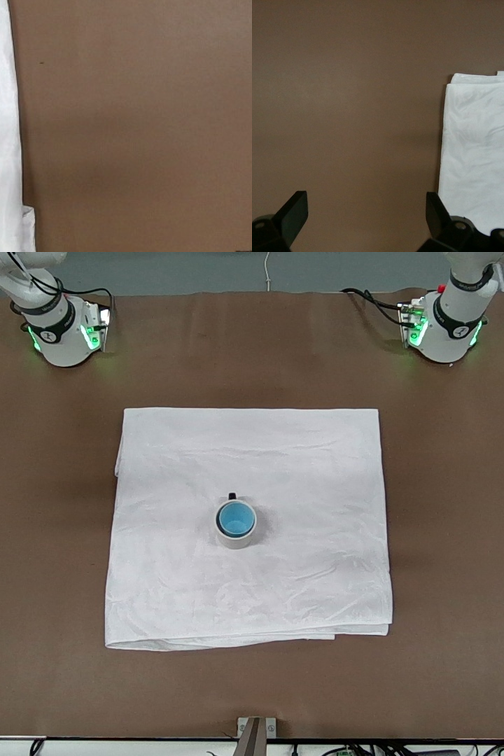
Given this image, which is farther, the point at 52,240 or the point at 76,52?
the point at 52,240

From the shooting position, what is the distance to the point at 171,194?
0.636m

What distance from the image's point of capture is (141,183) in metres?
0.638

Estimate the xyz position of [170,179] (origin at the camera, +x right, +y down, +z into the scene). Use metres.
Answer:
(0.069, 0.081, 0.633)

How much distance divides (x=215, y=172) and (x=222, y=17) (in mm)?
232

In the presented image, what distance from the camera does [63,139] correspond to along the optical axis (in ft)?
2.092

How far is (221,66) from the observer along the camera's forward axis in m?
0.599

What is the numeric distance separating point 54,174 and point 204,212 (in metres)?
0.239

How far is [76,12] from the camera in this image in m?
0.604

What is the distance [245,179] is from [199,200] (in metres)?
0.078

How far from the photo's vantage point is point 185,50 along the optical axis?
1.967 ft

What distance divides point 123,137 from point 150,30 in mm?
165

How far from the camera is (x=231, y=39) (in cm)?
59.2

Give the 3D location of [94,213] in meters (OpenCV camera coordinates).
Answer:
(-0.049, 0.136, 0.652)

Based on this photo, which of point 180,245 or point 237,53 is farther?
point 180,245

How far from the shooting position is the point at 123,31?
1.977ft

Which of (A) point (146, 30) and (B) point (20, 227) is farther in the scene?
(B) point (20, 227)

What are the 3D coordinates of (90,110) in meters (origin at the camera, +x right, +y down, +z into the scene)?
(-0.052, -0.025, 0.626)

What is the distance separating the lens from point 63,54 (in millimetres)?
616

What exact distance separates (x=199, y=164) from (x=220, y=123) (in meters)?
0.069

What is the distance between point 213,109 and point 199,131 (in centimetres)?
3.9
